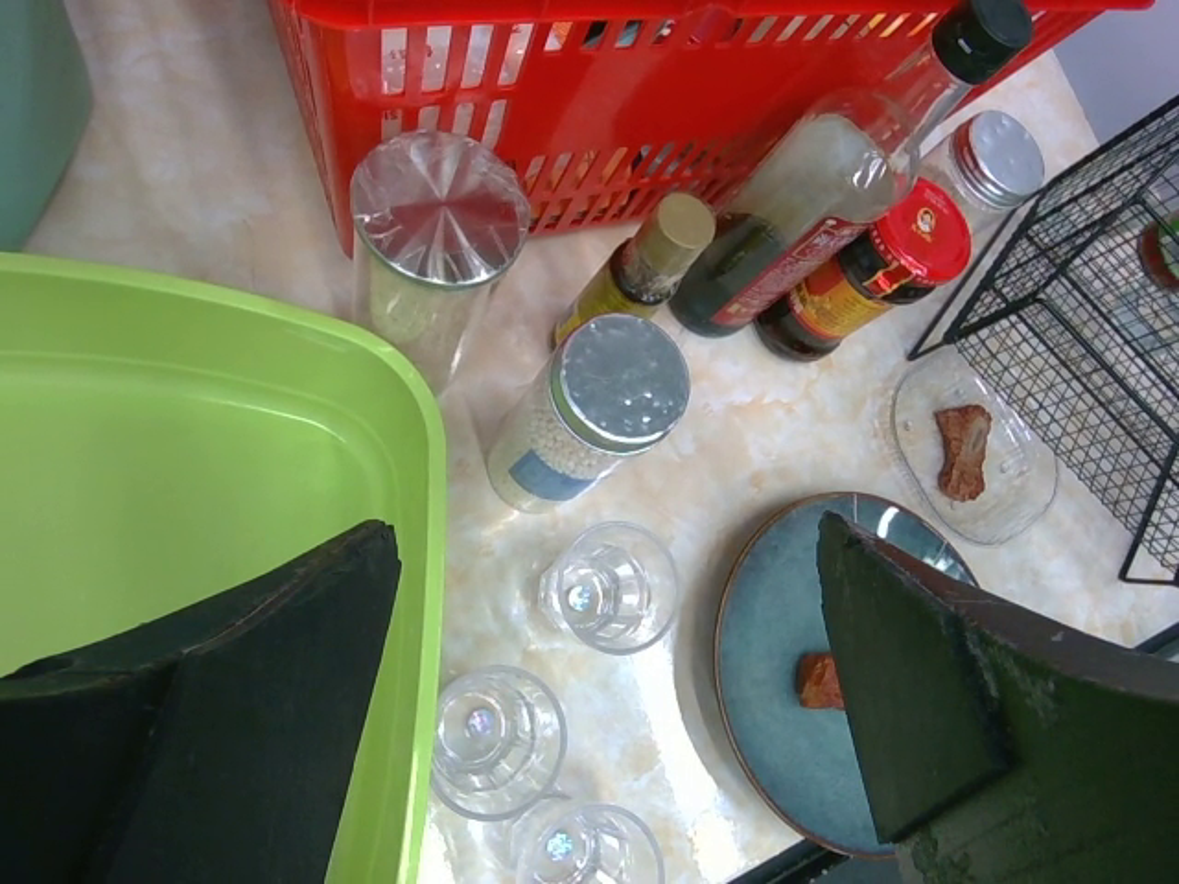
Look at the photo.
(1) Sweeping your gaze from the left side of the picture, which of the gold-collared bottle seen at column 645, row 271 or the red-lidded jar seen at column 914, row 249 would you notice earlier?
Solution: the gold-collared bottle
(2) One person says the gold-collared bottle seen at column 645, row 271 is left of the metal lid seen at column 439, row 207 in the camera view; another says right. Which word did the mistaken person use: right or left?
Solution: left
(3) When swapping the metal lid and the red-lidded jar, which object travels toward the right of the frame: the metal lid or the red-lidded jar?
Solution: the metal lid
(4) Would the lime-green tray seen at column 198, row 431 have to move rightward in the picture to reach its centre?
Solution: yes
